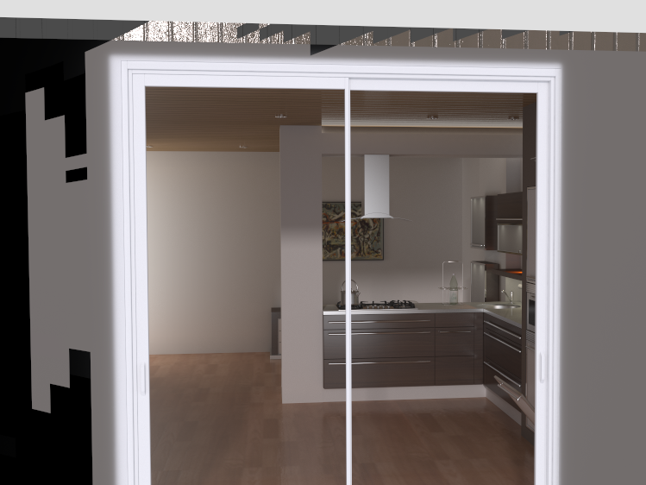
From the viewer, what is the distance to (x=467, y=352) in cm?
752

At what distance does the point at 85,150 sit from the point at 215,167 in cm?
640

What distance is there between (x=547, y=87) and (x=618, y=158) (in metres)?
0.55

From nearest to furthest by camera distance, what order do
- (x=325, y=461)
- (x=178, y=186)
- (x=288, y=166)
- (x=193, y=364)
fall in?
(x=325, y=461)
(x=288, y=166)
(x=193, y=364)
(x=178, y=186)

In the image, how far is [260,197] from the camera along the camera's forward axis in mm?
10332

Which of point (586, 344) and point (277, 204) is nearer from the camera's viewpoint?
point (586, 344)

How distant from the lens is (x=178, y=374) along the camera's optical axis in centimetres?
892

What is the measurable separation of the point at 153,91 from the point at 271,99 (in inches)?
34.8

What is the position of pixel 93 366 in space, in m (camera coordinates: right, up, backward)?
(-1.17, -0.63, -3.94)

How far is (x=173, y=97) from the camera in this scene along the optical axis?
570cm

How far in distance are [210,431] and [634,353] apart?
3710mm

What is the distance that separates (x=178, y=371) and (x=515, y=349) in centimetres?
434

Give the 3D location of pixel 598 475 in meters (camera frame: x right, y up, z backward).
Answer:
(1.52, -1.29, -4.14)

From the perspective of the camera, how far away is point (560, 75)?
4.07 m

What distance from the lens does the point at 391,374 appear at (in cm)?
747

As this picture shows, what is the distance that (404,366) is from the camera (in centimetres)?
748

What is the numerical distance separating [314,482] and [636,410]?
86.6 inches

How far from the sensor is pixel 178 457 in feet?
19.1

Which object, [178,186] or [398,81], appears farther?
[178,186]

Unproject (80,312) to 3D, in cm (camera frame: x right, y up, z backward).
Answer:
(-123, -36, -392)

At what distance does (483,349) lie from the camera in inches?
297

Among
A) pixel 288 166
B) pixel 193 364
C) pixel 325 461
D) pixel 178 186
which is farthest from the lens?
pixel 178 186

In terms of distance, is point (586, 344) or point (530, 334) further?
point (530, 334)
